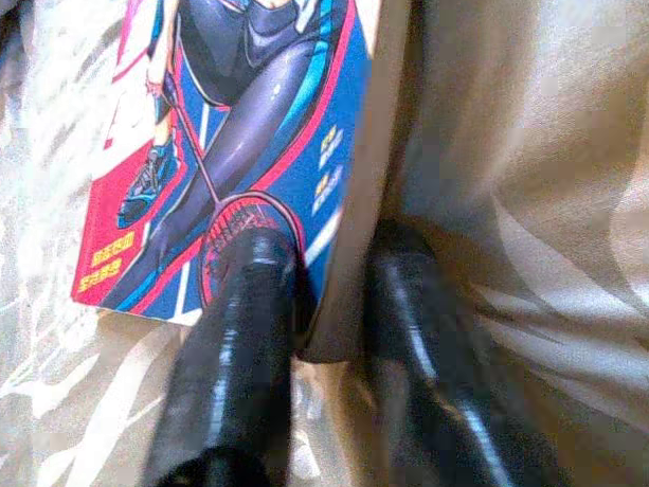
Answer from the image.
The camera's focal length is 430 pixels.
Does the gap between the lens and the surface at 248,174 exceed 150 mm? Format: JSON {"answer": false}
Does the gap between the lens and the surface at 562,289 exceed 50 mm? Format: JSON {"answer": true}
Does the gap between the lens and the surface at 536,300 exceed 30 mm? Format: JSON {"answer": true}
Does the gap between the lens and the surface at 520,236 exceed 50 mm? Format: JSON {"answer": true}
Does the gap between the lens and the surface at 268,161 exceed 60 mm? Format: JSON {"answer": true}
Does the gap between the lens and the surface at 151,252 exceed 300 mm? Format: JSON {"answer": false}
